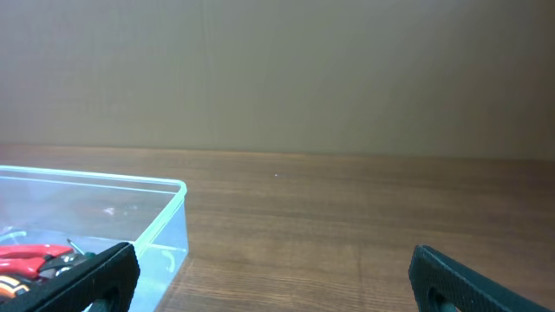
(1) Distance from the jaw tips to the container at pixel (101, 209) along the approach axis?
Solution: 0.231 m
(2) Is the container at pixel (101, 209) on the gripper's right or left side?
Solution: left
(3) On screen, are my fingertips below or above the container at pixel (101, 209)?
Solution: below
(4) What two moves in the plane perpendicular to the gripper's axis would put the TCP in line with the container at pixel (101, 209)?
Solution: 0.230 m left, 0.146 m down
